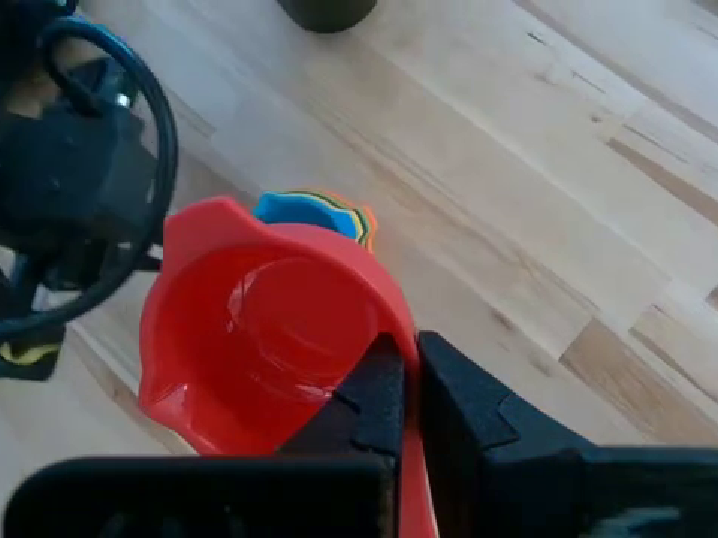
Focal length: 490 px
How far back is the spot at 611,217 relative to the cup at 262,347, as seen by the camera? Tell me briefly.
Answer: 193 millimeters more distance.
camera to the spot at 32,218 distance pls
Answer in a sentence.
Answer: The camera is 219 millimeters from the spot at 32,218.
Which sits further from the lens, the spot at 575,178 or the spot at 189,265? Tell me briefly.
Answer: The spot at 575,178.
The spot at 35,111 is how far from the camera? Tell me briefly.
Answer: Depth: 398 millimeters.
how far away is the spot at 528,96 from the camera in this shot
Answer in a sentence.
Answer: Its depth is about 340 millimeters.
camera to the spot at 682,425 distance pls
Answer in a sentence.
Answer: I'd say 302 millimeters.
